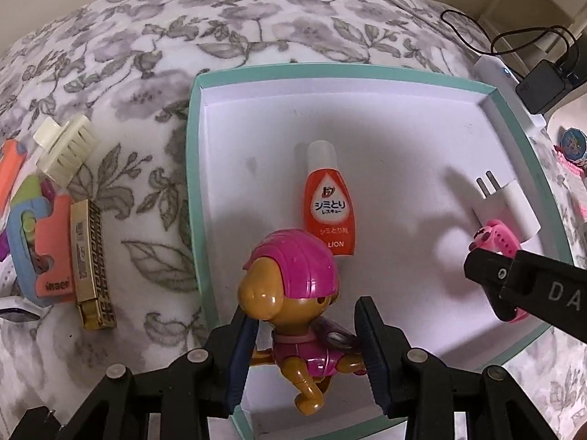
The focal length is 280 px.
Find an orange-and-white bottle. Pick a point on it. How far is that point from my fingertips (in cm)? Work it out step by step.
Where the fingertips would meet: pixel (303, 305), depth ≈ 13.1 cm
Orange-and-white bottle: pixel (329, 217), depth ≈ 15.0 cm
Ahead = object depth - fingertip depth = 15.0 - 13.1 = 1.9 cm
Right of the fingertips ≈ 1.4 cm
Down from the fingertips ≈ -4.3 cm
Straight-line distance = √(ahead² + right² + down²) = √(1.9² + 1.4² + (-4.3)²) = 4.9 cm
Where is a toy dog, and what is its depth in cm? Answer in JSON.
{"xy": [288, 286], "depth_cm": 9.5}
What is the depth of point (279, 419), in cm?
13.2
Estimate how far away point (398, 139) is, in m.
0.200
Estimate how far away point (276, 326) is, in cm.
10.2
